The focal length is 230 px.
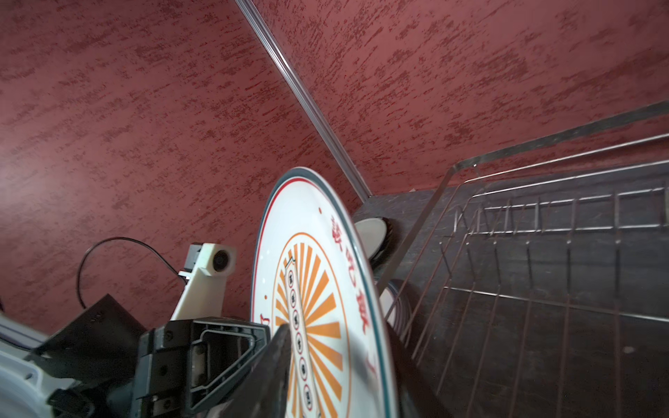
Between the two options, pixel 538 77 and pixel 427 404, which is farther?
pixel 538 77

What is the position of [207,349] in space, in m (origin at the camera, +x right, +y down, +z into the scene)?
(-0.107, 0.119, 0.204)

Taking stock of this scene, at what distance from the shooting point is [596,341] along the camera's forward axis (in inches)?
8.58

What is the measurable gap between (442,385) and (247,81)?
0.849 metres

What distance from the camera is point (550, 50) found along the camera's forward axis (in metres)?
0.347

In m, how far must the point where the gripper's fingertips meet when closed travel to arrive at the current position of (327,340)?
0.025

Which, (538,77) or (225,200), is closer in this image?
(538,77)

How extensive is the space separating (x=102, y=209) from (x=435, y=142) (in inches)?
33.11

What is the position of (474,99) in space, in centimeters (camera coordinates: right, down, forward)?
(28.3, -19.0, 46.1)

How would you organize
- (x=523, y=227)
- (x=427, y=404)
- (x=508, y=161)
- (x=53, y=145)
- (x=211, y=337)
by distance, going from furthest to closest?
(x=53, y=145)
(x=508, y=161)
(x=523, y=227)
(x=211, y=337)
(x=427, y=404)

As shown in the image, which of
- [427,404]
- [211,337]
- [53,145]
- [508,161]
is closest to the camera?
[427,404]

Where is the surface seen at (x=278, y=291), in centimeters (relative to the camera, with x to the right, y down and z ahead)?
(-3.9, 6.2, 17.7)

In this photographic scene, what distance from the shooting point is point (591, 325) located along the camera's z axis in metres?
0.229

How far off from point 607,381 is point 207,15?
1044mm

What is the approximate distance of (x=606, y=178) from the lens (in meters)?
0.345

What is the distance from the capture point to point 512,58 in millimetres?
383

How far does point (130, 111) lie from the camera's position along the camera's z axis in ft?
2.025

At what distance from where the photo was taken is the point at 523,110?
416 mm

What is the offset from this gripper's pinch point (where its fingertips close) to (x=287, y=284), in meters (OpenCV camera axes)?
(-0.029, 0.003, 0.072)

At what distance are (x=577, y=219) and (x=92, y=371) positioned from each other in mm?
585

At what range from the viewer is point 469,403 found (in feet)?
0.785

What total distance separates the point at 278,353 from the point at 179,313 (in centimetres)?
20.0

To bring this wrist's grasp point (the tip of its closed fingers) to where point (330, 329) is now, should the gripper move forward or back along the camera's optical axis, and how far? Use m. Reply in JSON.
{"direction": "forward", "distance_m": 0.020}

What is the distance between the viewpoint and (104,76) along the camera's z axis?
0.595 meters

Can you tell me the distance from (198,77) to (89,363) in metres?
0.705

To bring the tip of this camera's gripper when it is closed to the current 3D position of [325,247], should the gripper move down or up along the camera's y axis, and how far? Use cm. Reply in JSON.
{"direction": "up", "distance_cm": 2.9}

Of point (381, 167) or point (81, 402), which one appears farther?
point (381, 167)
